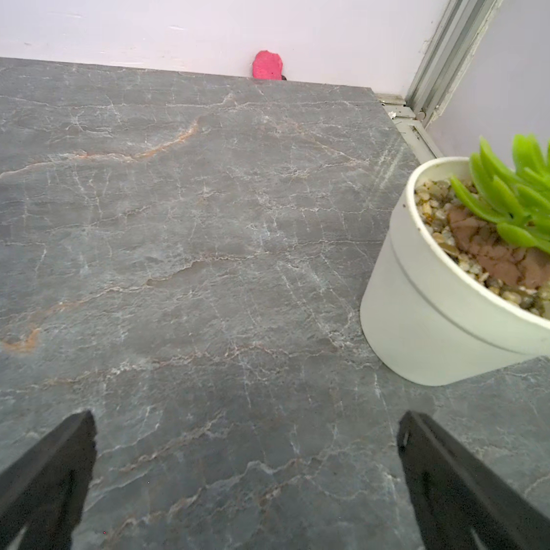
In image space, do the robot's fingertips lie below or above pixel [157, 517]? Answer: In the photo, the robot's fingertips are above pixel [157, 517].
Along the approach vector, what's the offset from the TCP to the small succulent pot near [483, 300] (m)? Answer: Roughly 0.037 meters.
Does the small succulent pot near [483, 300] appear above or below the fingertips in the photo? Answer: In the photo, the small succulent pot near [483, 300] is above the fingertips.
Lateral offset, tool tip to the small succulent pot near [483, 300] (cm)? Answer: Maybe 8.6 centimeters to the right.
